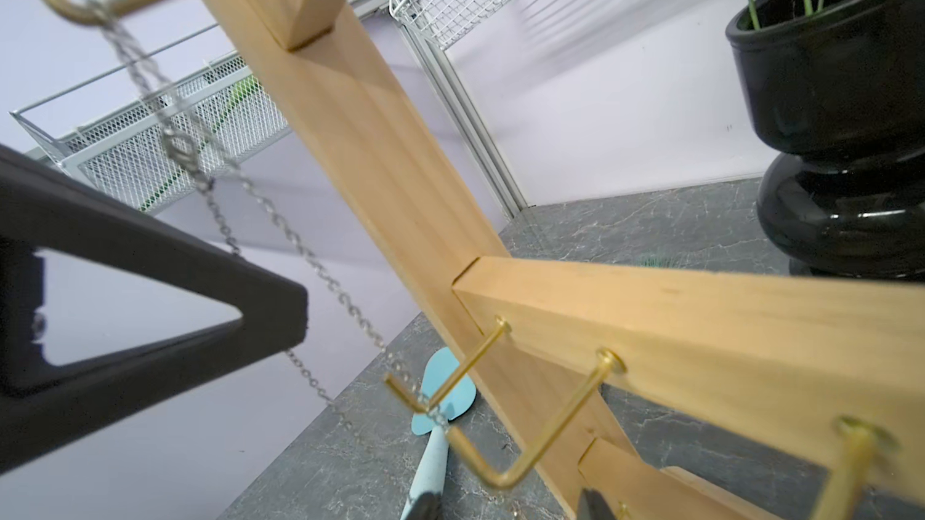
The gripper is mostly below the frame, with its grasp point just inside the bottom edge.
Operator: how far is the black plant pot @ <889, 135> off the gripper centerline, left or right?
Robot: right by 145 mm
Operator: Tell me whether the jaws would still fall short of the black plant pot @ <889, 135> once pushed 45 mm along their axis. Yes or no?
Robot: yes
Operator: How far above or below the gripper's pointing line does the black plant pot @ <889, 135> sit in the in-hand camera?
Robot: up by 64 mm
